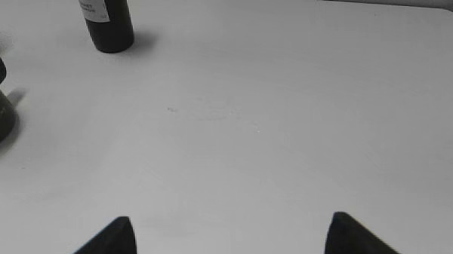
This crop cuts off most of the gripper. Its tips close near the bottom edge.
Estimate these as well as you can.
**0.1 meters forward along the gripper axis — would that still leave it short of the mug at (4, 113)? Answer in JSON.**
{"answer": true}

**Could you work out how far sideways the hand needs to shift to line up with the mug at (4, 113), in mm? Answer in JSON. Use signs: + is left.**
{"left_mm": 240}

